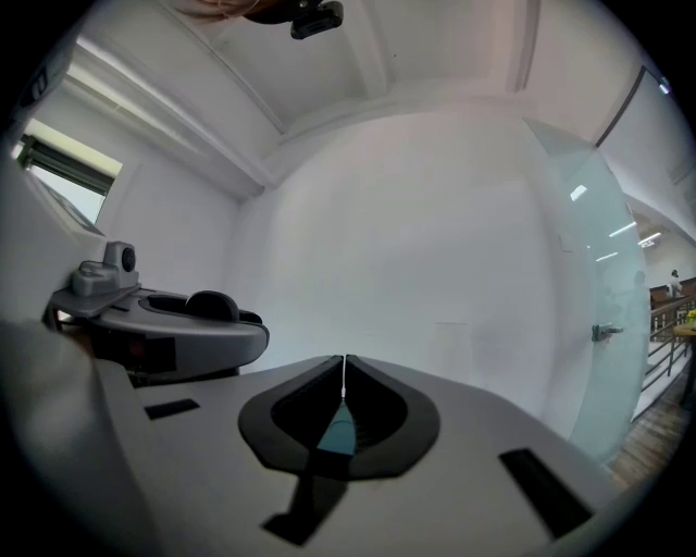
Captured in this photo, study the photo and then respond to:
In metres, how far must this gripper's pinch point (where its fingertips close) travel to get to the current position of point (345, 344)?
0.724

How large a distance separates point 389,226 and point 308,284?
540 mm

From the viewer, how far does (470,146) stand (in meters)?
0.721

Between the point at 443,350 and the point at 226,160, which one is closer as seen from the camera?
the point at 443,350

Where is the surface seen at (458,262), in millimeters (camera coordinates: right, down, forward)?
(495, -63, 667)

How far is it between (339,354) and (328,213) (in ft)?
2.590

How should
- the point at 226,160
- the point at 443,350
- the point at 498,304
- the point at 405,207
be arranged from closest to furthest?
the point at 443,350 → the point at 498,304 → the point at 405,207 → the point at 226,160

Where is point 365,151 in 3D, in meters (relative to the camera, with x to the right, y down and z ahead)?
(0.111, -0.850, 0.959)

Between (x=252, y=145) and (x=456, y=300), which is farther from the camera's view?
(x=252, y=145)

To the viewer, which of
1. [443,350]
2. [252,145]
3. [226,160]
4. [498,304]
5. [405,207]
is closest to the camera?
[443,350]

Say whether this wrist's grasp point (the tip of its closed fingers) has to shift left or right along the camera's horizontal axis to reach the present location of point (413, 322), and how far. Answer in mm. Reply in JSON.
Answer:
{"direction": "right", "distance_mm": 292}

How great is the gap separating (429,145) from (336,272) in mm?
992

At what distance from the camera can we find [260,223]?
1165mm

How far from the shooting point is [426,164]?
2.618 feet

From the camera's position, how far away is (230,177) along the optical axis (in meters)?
1.102

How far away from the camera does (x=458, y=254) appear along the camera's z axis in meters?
0.674

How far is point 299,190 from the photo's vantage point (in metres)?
1.084

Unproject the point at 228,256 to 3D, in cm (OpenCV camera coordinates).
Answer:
(-106.0, -17.8, 124.8)

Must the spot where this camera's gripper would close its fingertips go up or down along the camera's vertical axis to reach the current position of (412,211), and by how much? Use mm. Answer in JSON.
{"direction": "up", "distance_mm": 387}

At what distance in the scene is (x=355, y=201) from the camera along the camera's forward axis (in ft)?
2.967

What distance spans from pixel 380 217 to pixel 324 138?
0.979 m

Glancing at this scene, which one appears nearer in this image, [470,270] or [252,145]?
[470,270]

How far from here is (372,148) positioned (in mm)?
948

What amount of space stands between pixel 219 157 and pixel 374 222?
51.30 inches

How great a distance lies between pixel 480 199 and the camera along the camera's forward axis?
66.9 centimetres

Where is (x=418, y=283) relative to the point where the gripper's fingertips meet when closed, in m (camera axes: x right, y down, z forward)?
(0.319, -0.021, 0.608)

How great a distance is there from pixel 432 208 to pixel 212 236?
1.644 metres
